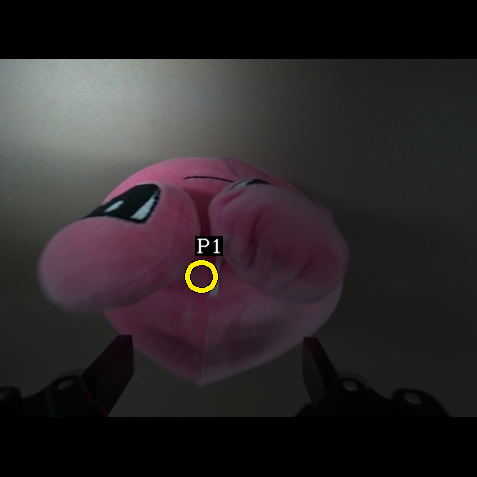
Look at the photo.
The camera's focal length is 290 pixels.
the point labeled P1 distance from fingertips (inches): 2.3
